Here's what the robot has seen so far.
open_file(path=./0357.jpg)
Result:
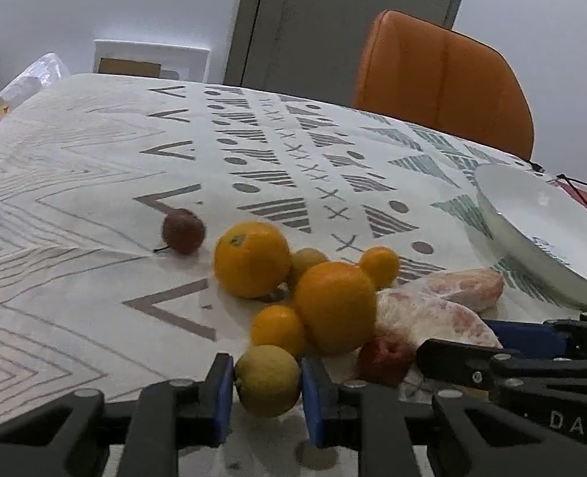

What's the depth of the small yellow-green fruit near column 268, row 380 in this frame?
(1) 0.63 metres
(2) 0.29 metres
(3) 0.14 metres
(3) 0.14 metres
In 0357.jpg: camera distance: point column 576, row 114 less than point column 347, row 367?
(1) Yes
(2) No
(2) No
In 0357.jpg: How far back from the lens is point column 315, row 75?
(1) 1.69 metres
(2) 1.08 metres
(1) 1.69 metres
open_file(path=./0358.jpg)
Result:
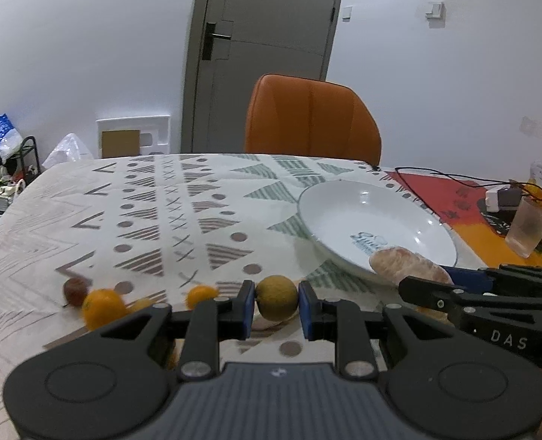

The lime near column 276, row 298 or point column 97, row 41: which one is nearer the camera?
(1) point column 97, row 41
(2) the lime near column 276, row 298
(2) the lime near column 276, row 298
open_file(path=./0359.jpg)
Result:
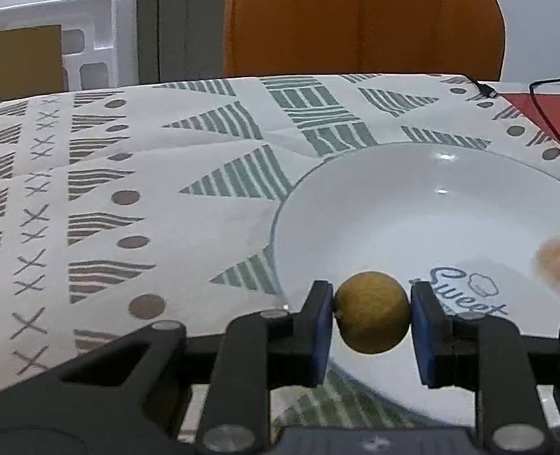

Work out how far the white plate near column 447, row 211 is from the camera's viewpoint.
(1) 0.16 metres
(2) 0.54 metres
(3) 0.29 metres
(3) 0.29 metres
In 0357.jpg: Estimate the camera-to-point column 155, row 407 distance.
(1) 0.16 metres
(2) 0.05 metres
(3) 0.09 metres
(3) 0.09 metres
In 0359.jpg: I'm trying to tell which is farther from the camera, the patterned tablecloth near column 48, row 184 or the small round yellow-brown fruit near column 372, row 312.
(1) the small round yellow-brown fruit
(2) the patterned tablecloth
(2) the patterned tablecloth
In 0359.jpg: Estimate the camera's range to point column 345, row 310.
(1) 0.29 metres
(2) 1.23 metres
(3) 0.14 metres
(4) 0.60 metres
(3) 0.14 metres
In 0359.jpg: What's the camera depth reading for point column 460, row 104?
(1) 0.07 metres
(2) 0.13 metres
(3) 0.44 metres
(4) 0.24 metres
(3) 0.44 metres
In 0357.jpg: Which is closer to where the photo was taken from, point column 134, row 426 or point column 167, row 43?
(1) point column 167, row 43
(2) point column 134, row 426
(2) point column 134, row 426
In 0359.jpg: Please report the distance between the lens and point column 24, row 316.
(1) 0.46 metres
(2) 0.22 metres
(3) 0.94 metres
(2) 0.22 metres
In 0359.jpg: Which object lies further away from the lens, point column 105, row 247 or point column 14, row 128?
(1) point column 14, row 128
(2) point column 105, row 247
(1) point column 14, row 128
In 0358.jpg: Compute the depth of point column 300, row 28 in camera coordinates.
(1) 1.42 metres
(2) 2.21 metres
(1) 1.42 metres
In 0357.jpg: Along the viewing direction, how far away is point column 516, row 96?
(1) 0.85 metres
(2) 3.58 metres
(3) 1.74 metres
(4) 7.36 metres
(1) 0.85 metres
